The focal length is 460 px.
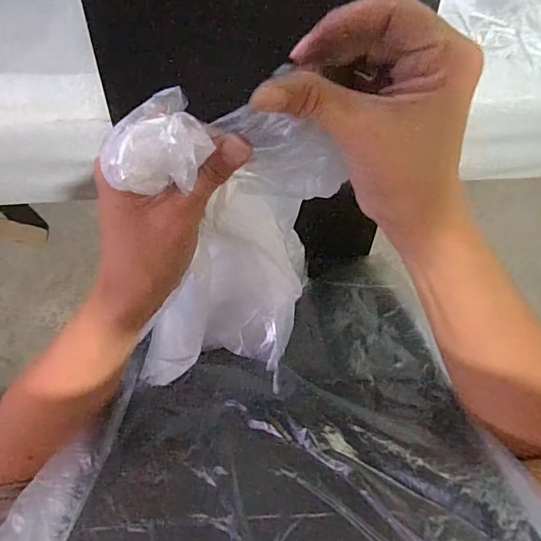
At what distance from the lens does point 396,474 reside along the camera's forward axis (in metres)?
0.272

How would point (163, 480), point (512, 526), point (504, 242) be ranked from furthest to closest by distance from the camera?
1. point (504, 242)
2. point (163, 480)
3. point (512, 526)

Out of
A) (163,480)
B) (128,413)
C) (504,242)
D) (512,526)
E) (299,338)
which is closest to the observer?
(512,526)

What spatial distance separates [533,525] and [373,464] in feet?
0.260

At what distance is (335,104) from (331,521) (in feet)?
0.694

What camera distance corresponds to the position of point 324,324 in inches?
15.78

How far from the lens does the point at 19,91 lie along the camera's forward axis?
41.3cm

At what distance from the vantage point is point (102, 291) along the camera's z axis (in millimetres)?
248

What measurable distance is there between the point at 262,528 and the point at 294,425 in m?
0.068

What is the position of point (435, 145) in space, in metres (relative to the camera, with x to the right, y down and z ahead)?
(0.071, -0.055, 0.209)

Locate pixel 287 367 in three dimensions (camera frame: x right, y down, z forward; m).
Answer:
(0.010, 0.072, 0.344)

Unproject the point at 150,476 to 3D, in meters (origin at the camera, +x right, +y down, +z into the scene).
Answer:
(-0.075, 0.126, 0.275)

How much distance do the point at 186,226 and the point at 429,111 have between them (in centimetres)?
12.2

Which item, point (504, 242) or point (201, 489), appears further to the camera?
point (504, 242)

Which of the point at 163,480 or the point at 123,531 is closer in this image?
the point at 123,531

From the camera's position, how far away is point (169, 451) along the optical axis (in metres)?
0.289

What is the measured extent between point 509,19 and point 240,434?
1.363ft

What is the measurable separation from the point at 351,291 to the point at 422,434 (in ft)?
0.563

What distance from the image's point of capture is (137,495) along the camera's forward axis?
0.263m

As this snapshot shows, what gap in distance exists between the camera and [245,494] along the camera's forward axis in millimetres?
264

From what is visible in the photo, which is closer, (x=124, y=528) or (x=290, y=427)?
(x=124, y=528)

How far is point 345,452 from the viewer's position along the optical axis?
0.284m

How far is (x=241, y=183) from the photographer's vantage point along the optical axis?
0.237 meters
